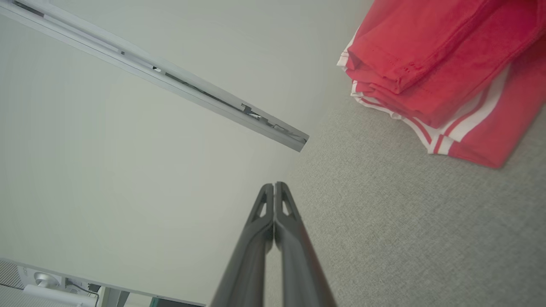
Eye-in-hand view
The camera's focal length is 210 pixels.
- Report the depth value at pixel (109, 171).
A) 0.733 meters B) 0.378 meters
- A
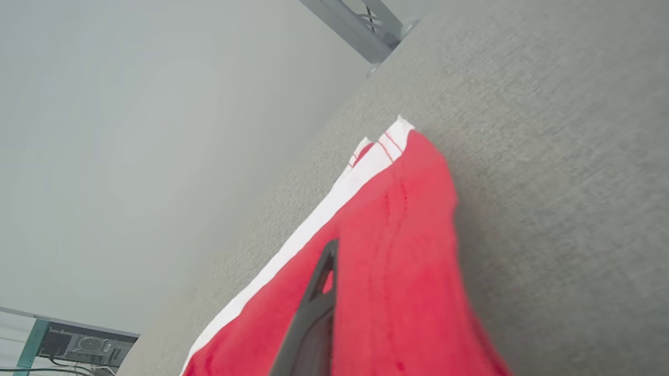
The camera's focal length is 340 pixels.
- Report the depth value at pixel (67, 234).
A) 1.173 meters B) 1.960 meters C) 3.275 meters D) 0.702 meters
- D
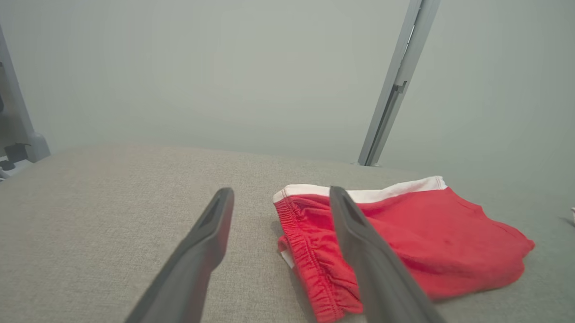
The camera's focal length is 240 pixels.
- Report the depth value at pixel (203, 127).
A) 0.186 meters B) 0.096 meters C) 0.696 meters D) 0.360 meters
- C
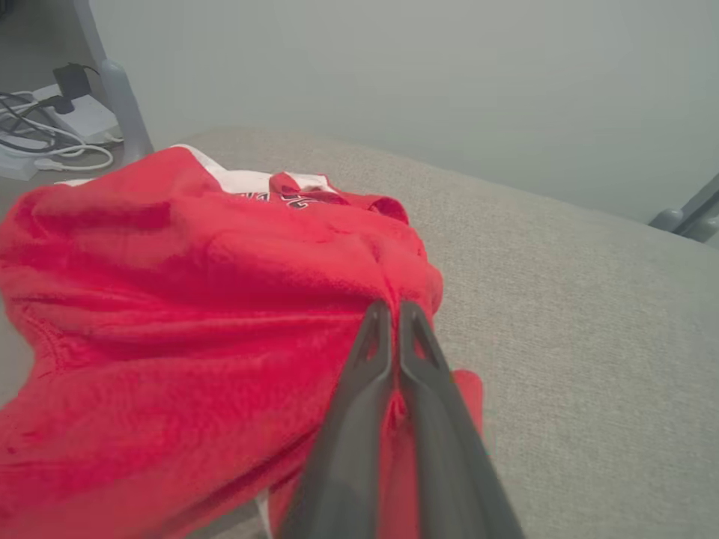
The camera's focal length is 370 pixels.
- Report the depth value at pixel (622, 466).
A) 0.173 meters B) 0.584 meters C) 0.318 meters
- A
